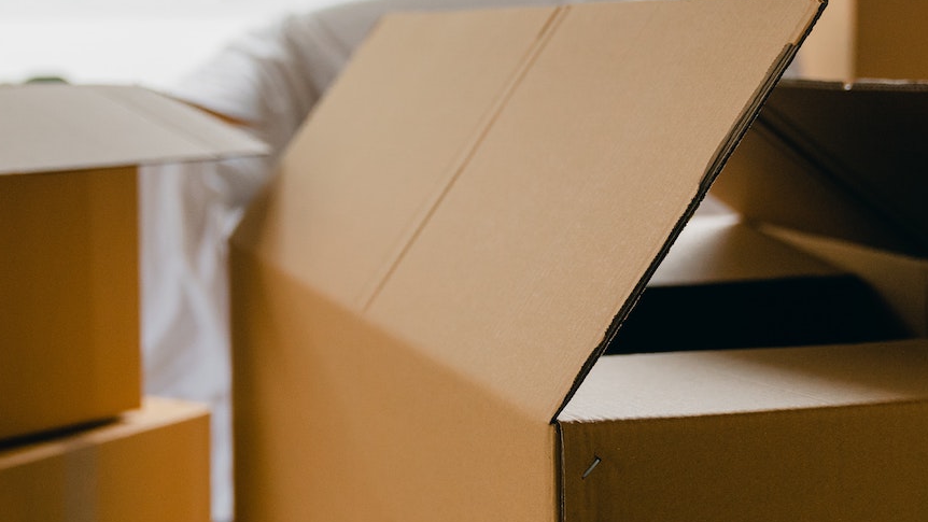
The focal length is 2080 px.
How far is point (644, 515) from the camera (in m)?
1.254
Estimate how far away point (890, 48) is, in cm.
276.8
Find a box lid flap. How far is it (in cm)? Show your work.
Location: (518, 171)
Endpoints: (305, 281), (820, 6)
Apparent size = √((820 - 305)² + (281 - 6)²) = 584 px
True size ≈ 39.5 cm
Depth = focal length × true size / apparent size = 2080 × 39.5 / 584 = 140.7 cm
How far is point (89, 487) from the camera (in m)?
1.648
